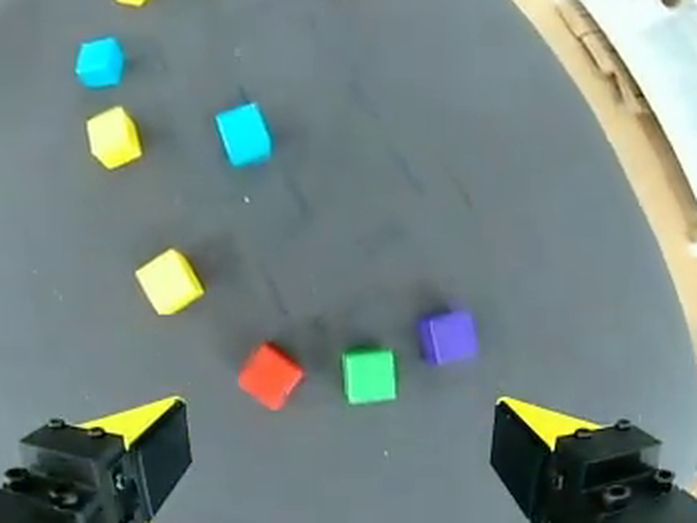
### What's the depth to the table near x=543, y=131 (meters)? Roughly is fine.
Maybe 0.34 meters.

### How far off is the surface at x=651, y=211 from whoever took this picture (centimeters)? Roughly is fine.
I'd say 118 centimeters.

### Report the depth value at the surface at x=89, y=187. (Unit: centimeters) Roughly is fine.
It's roughly 28 centimeters from the lens.

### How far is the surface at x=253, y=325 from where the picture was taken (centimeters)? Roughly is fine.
Estimated at 29 centimeters.

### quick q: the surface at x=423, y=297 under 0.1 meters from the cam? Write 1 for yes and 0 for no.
0

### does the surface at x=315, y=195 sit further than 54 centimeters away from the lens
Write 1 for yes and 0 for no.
0

